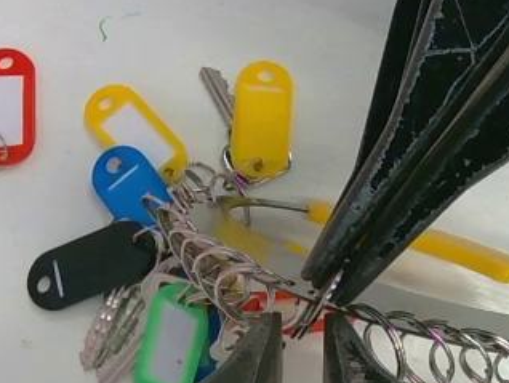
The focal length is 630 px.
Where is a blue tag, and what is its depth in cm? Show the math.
Pixel: (125, 178)
Edges: (105, 205), (154, 169)
Size in pixels = √((154 - 105)² + (205 - 169)²) = 61 px
Real size ≈ 2.1 cm
Distance from the camera = focal length × real size / size in pixels = 630 × 2.1 / 61 = 21.7 cm
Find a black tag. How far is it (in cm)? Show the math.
Pixel: (103, 262)
Edges: (28, 286), (155, 242)
Size in pixels = √((155 - 28)² + (286 - 242)²) = 134 px
Real size ≈ 4.7 cm
Distance from the camera = focal length × real size / size in pixels = 630 × 4.7 / 134 = 22.1 cm
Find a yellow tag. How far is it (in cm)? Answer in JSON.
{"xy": [117, 117], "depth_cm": 23.6}
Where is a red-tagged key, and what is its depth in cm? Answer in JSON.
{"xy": [4, 74], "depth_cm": 23.7}
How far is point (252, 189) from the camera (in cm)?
23.1
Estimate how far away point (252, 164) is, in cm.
22.8
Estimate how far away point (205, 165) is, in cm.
23.3
